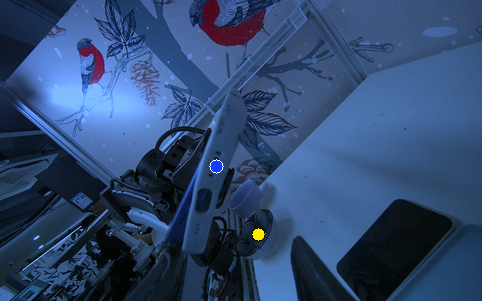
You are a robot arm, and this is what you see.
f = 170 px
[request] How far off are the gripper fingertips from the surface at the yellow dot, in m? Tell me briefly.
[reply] 0.385 meters away.
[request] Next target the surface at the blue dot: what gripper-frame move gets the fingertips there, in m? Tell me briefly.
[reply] 0.008 meters to the left, 0.051 meters up and 0.004 meters back in the gripper frame.
